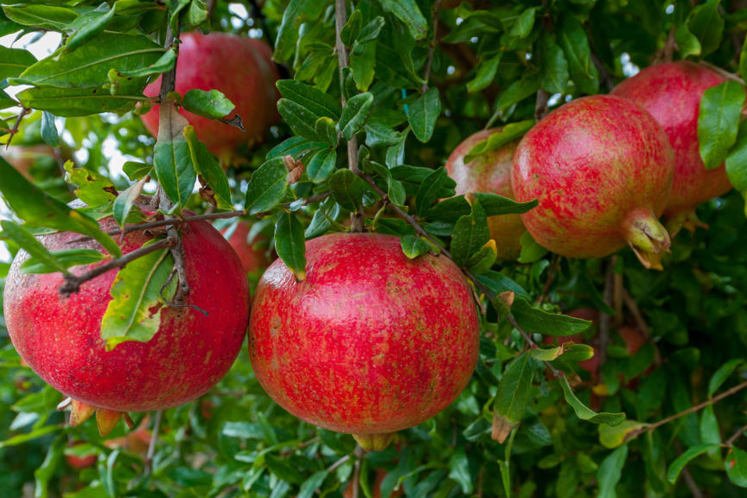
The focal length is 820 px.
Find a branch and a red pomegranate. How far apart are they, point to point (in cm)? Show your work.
Branch: at (111, 264), depth: about 28.5 cm
Red pomegranate: at (131, 363), depth: about 32.8 cm
Difference in the image plane: about 3.9 cm
Depth difference = 32.8 - 28.5 = 4.3 cm
Distance = sqrt(difference in the image plane^2 + depth difference^2) = sqrt(3.9^2 + 4.3^2) = 5.8 cm
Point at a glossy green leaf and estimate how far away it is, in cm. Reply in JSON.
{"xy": [137, 299], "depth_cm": 30.2}
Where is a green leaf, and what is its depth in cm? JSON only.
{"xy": [94, 63], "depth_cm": 33.7}
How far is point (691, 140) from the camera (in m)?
0.44
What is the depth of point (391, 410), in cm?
34.4
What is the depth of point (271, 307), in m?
0.35
